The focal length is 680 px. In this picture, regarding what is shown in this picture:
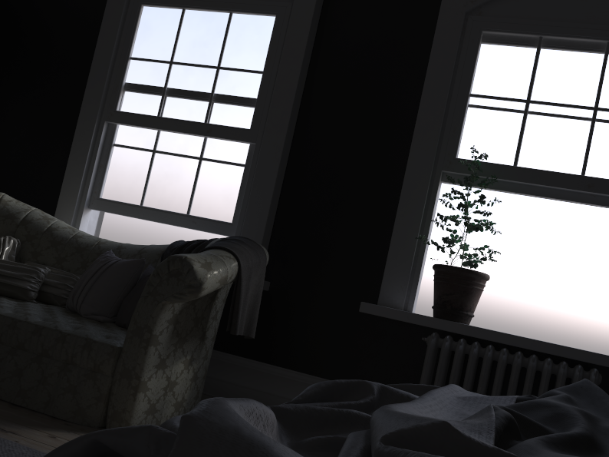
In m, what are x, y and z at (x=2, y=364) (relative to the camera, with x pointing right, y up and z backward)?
(-1.62, -0.73, -3.65)

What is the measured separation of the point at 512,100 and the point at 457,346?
5.60 ft

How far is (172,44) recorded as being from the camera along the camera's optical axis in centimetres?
553

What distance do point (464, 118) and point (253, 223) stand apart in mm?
1664

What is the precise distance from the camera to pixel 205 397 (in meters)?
4.88

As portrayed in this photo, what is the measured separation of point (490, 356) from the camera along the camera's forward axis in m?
4.08

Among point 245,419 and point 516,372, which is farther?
point 516,372

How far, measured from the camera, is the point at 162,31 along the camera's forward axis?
220 inches

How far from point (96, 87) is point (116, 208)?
102 cm

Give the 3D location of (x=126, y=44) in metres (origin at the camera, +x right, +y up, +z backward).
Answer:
(-1.46, 1.50, -5.65)

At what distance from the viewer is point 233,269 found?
360 cm

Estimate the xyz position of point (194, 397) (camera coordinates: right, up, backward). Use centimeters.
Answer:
(-64, -98, -393)

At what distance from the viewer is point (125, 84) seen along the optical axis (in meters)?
5.62

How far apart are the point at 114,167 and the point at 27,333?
2229 mm

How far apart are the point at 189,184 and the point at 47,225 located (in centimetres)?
108

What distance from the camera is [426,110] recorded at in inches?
185

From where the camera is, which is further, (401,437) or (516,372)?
(516,372)

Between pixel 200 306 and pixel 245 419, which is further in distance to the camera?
pixel 200 306

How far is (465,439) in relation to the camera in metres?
0.70

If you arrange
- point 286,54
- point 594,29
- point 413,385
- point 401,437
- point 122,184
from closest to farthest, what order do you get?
point 401,437
point 413,385
point 594,29
point 286,54
point 122,184

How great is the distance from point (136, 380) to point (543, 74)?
3.23 metres

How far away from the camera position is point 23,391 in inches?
139

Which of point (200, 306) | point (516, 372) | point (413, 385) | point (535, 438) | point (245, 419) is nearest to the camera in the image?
point (245, 419)
